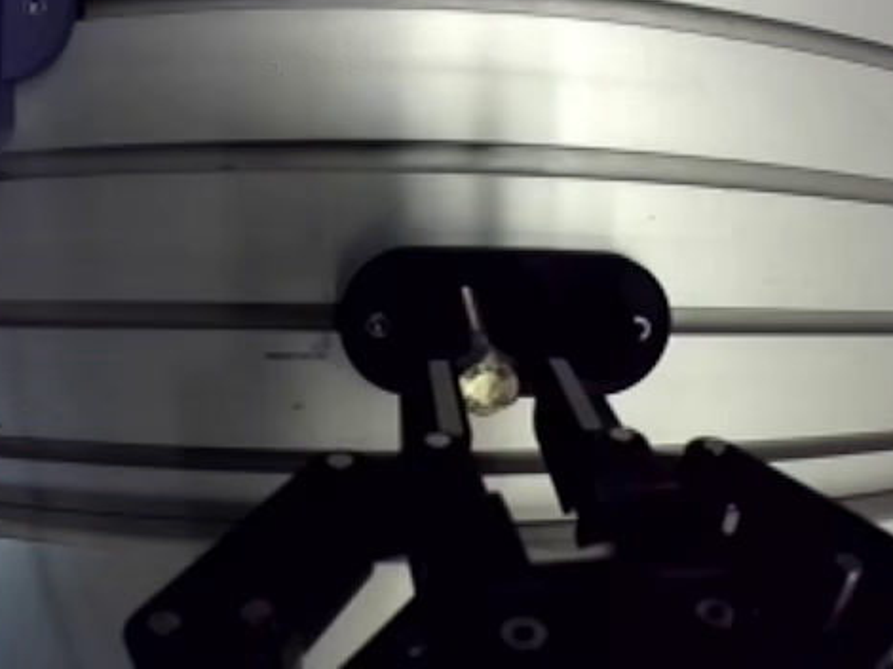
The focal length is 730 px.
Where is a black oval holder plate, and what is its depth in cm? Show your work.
Pixel: (572, 305)
Edges: (335, 318), (669, 323)
Apparent span = sqrt((669 - 335)**2 + (323 - 318)**2) = 334 px
True span ~ 10.5 cm
Distance = focal length * true span / apparent span = 730 * 10.5 / 334 = 22.9 cm
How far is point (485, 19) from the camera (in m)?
0.203
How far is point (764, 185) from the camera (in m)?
0.222
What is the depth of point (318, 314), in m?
0.230
